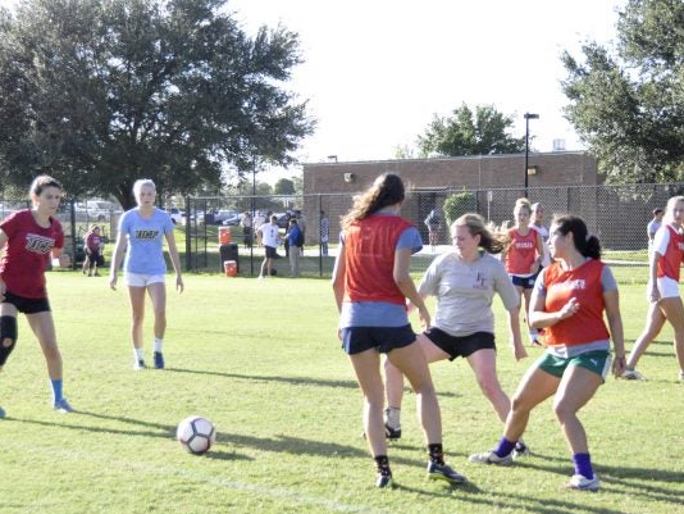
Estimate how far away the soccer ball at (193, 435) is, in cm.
690.6
